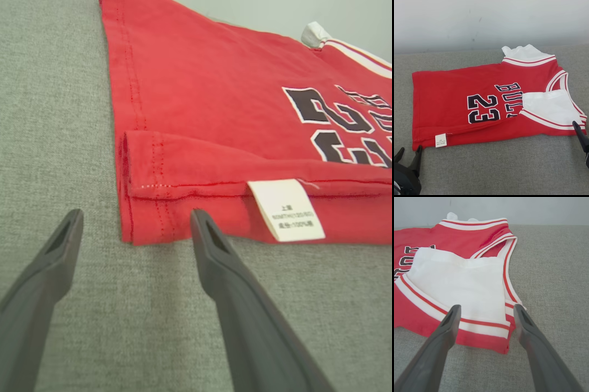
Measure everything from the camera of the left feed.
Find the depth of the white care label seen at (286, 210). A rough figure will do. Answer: Approximately 0.13 m.
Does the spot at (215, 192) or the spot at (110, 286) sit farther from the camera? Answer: The spot at (215, 192), it's more distant.
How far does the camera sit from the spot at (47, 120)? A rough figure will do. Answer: Close to 0.12 m.
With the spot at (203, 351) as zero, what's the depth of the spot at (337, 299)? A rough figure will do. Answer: 0.04 m farther.
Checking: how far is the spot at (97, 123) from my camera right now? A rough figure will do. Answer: It's 0.13 m away.
